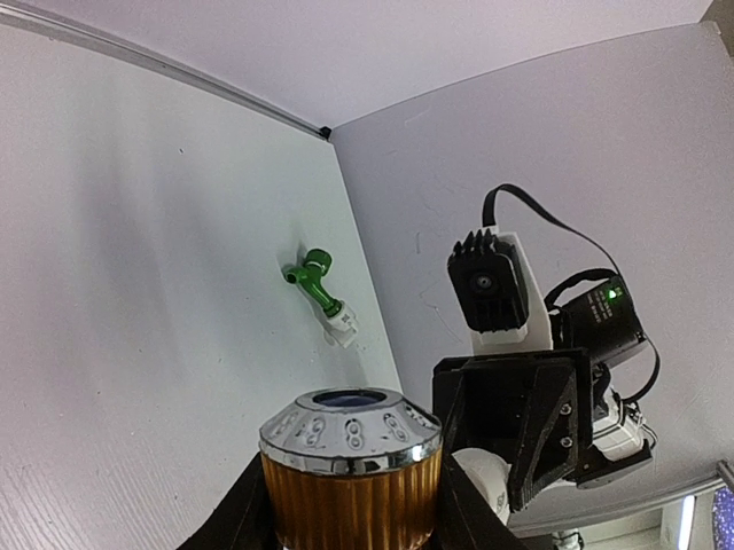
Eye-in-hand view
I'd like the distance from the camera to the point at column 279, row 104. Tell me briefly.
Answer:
Estimated at 657 mm.
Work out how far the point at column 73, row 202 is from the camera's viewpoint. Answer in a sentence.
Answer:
It's 252 mm away.
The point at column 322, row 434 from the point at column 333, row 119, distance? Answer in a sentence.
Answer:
I get 812 mm.
